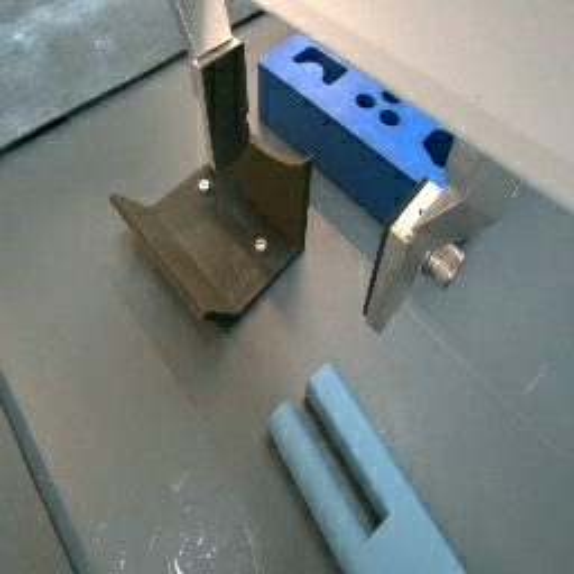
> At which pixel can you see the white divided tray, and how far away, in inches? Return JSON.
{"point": null, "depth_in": null}
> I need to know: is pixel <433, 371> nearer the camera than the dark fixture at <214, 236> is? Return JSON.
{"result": true}
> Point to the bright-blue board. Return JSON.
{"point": [348, 135]}
